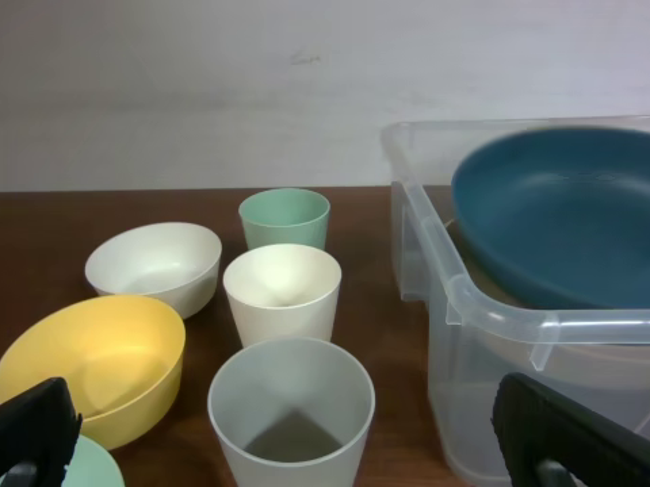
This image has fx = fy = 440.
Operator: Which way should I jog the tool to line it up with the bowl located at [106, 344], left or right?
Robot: Left.
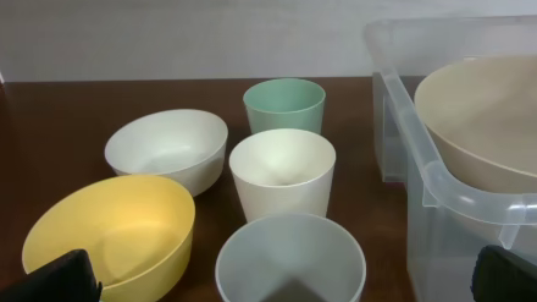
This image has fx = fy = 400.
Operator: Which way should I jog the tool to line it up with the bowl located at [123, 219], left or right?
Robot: Left.
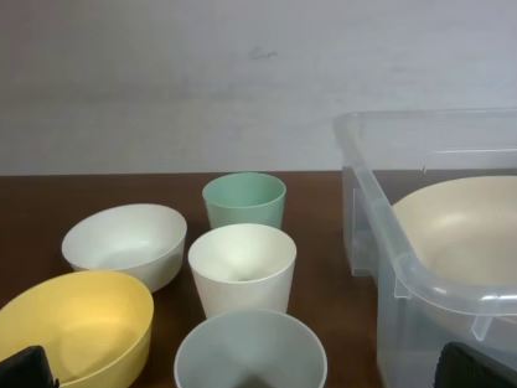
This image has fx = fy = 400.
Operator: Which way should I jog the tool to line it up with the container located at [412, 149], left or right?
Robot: Right.
